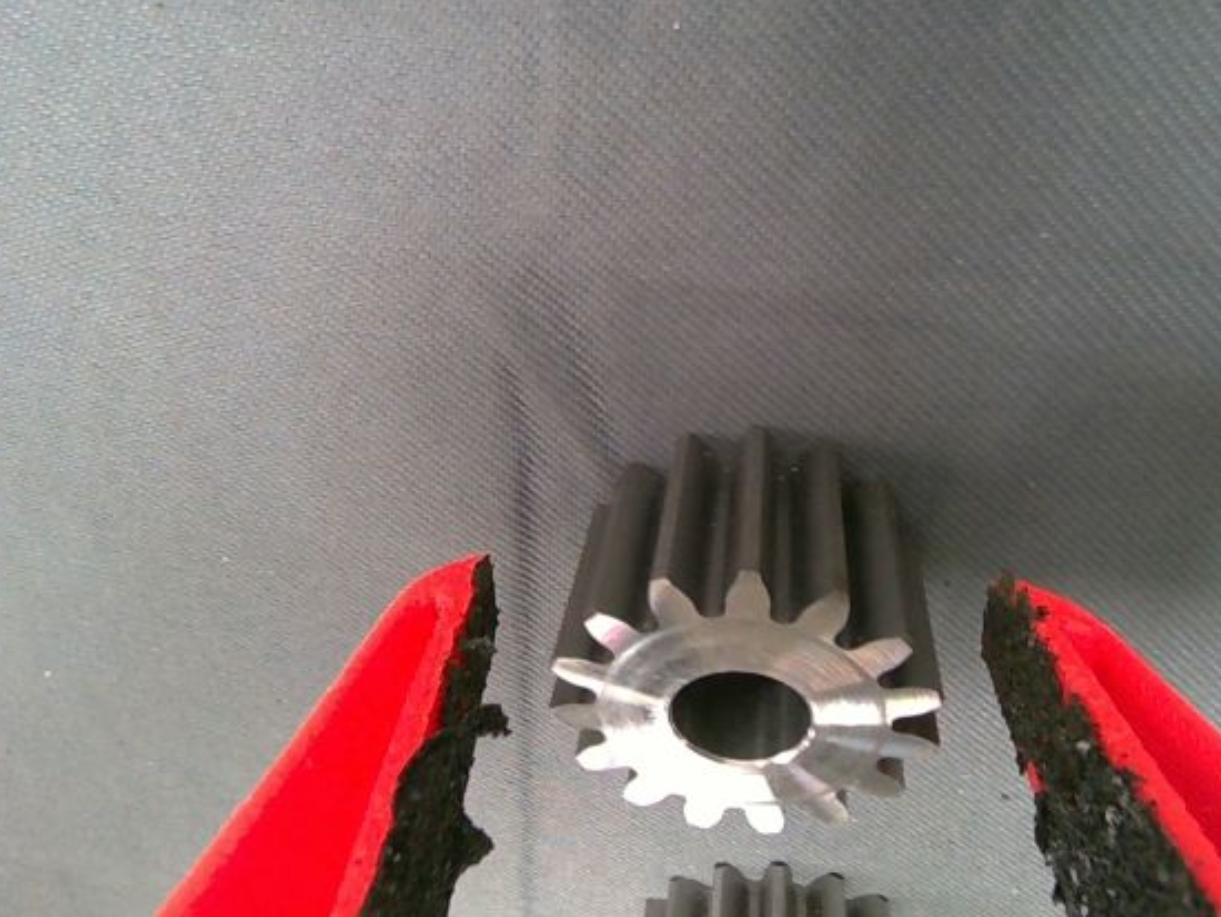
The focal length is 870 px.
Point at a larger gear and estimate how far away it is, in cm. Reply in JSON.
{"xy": [747, 656], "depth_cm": 8.3}
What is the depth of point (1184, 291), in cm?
9.0
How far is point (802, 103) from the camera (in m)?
0.084
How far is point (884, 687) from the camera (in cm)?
8.4
